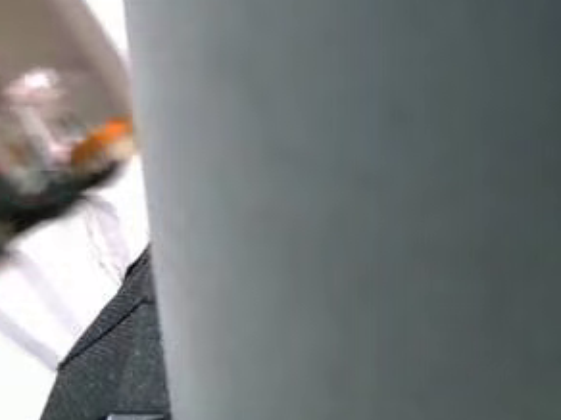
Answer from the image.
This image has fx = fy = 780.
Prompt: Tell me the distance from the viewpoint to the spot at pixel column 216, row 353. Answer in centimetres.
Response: 6.3 cm.

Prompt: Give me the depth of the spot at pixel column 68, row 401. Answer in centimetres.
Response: 7.7 cm.

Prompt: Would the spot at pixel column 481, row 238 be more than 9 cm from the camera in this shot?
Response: No.

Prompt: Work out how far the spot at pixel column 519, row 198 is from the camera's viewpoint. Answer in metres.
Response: 0.052 m.

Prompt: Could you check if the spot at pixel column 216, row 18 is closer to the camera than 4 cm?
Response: No.

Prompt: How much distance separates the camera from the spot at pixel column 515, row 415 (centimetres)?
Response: 5.8 cm.

